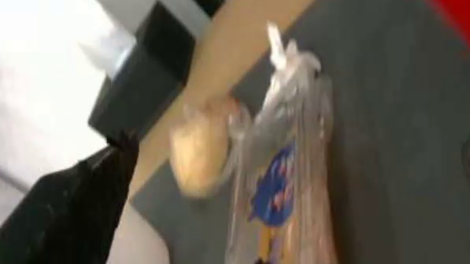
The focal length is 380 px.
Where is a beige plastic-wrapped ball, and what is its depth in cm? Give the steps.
Pixel: (200, 141)
Edge pixels: (170, 138), (228, 150)
Size in pixels = √((228 − 170)² + (150 − 138)²) = 59 px
Actual size ≈ 6.7 cm
Distance from the camera = focal length × actual size / size in pixels = 380 × 6.7 / 59 = 43.2 cm
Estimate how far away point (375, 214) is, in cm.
25.8
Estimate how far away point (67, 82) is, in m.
0.834
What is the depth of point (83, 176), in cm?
9.4
